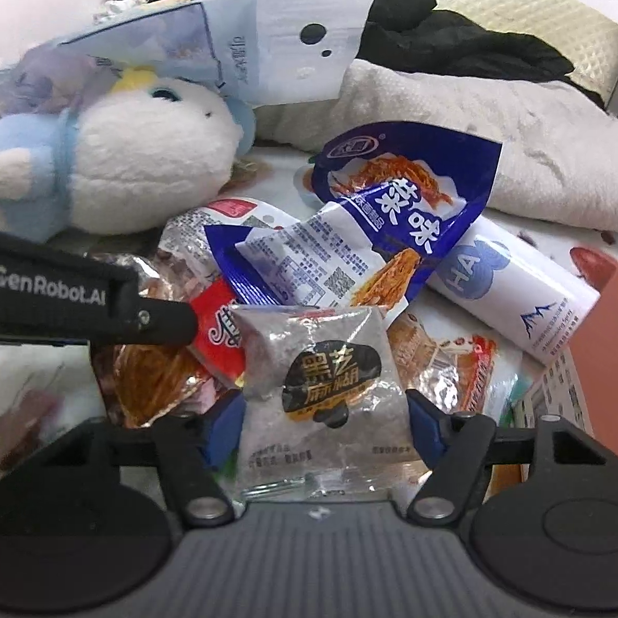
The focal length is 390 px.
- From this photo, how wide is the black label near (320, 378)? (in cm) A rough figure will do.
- 3 cm
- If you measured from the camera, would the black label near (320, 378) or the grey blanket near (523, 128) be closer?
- the black label
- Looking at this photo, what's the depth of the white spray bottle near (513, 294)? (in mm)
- 214 mm
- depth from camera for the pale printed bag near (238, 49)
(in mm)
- 214 mm
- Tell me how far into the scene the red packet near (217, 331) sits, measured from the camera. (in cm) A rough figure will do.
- 17 cm
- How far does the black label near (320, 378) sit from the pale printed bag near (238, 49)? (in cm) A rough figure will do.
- 22 cm
